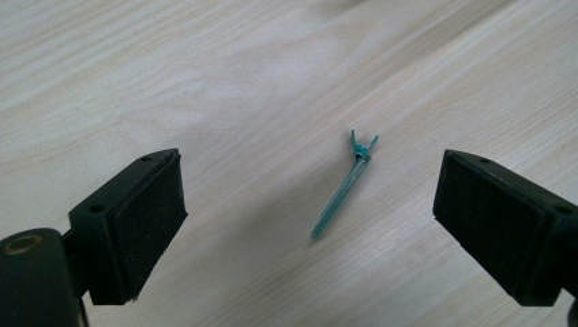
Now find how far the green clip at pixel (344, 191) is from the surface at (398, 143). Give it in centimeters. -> around 4.1 centimeters
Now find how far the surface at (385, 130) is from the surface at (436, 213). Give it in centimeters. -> around 5.8 centimeters
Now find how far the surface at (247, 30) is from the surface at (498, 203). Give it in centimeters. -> around 13.1 centimeters
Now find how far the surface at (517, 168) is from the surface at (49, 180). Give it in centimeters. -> around 22.5 centimeters
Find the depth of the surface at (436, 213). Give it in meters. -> around 0.098 meters
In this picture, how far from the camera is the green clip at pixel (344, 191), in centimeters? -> around 12.8 centimeters
